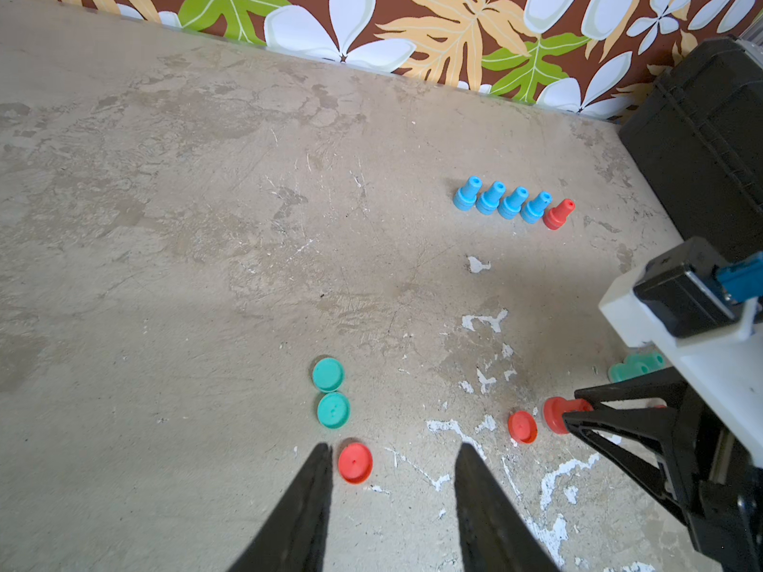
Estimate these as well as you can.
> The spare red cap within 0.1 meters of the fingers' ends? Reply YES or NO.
NO
